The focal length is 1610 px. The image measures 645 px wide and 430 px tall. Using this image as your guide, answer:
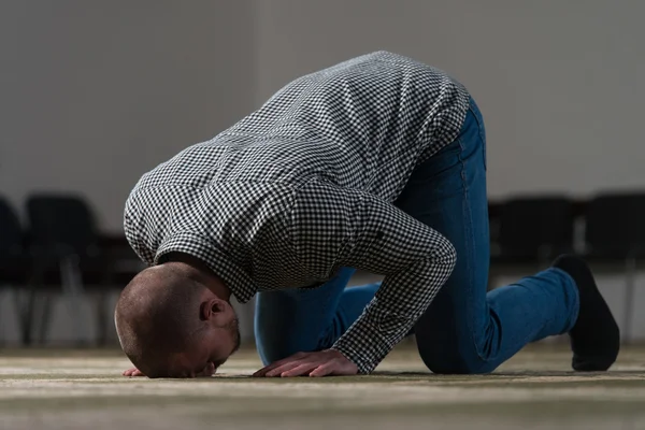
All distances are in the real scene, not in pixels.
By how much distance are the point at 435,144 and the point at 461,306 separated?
1.09 ft

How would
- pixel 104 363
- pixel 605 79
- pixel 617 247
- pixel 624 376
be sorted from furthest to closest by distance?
pixel 605 79, pixel 617 247, pixel 104 363, pixel 624 376

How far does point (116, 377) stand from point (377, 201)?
2.31ft

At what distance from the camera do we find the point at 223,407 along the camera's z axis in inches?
75.3

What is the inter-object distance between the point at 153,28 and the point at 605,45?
3214 mm

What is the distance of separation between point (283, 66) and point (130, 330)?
8938mm

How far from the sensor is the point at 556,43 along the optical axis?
10600 mm

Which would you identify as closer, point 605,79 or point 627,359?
point 627,359

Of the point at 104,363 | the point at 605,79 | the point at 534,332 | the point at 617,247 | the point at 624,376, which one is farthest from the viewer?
the point at 605,79

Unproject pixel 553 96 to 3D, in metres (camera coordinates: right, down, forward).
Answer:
(1.52, -0.78, 10.62)

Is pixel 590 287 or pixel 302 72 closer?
pixel 590 287

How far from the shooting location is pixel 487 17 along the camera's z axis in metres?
10.8

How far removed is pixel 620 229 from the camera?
901 cm

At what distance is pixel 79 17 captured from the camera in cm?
1116

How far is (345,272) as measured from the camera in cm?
347

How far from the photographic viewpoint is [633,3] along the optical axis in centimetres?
1037

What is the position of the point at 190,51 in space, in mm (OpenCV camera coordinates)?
(-949, -1181, 11636)

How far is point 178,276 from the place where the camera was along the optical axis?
104 inches

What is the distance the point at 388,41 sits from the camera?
11.1m

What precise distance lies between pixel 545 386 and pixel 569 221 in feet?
23.0

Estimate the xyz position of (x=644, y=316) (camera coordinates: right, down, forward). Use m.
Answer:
(2.01, 0.64, 10.10)

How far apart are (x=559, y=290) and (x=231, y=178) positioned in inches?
45.3
